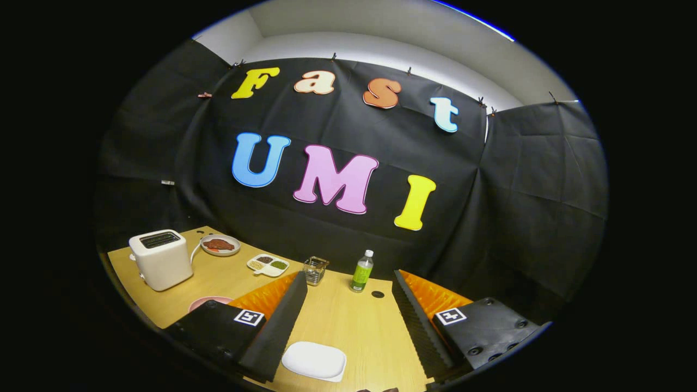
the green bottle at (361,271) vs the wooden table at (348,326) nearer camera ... the wooden table
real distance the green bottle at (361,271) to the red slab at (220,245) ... 680 mm
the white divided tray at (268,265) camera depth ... 654 mm
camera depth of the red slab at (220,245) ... 665 mm
